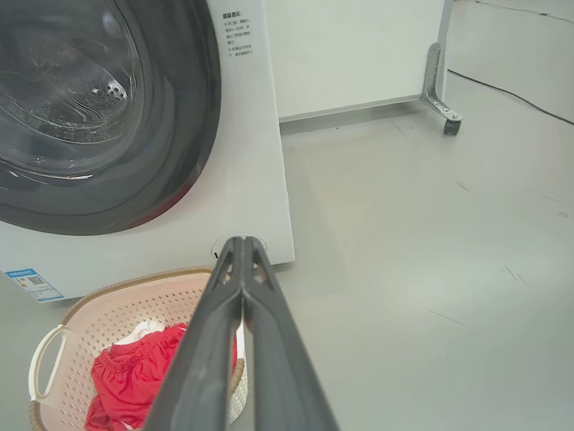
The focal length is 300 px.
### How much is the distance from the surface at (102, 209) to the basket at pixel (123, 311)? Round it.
That's roughly 7 inches.

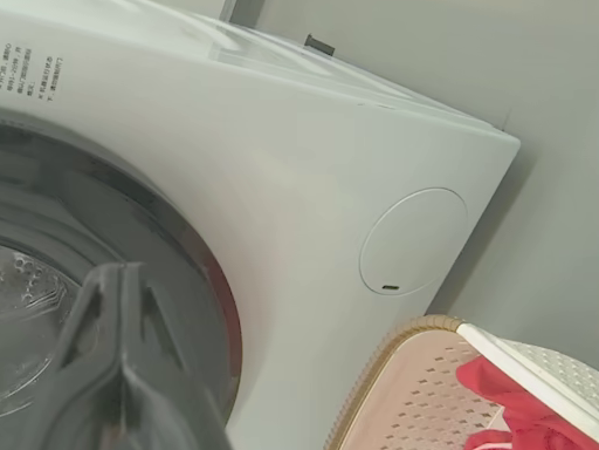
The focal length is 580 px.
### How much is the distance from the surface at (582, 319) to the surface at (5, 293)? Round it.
That's roughly 18 inches.

